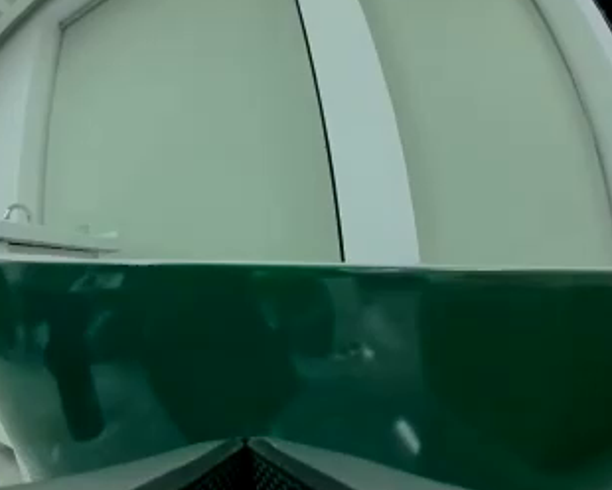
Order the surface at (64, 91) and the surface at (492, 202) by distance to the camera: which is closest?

surface at (492, 202)

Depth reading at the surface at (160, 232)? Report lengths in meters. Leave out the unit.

1.12

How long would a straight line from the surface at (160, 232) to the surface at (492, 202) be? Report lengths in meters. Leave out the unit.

1.20

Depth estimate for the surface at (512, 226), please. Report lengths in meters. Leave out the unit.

0.91

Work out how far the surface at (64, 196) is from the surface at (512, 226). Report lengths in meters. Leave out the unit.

1.93

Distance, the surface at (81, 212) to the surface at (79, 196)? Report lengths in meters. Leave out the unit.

0.09

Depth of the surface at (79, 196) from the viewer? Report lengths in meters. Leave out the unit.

1.23

